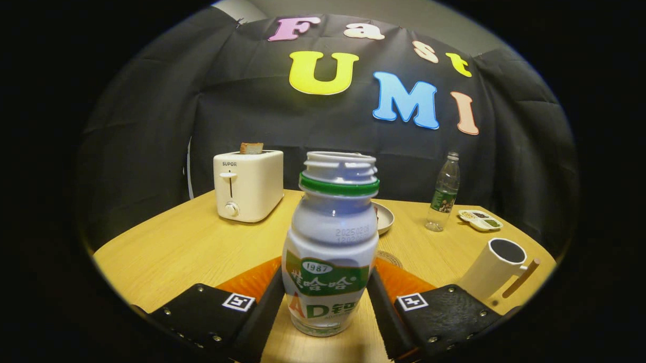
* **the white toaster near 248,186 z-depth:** 0.318 m.
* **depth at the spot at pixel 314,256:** 0.080 m.
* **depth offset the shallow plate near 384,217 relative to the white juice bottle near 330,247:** 0.315 m.
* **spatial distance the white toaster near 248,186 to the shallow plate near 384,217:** 0.319 m.
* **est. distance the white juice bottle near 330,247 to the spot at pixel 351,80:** 0.759 m.
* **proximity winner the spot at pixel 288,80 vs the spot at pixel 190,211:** The spot at pixel 190,211.
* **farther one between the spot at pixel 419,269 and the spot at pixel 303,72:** The spot at pixel 303,72.
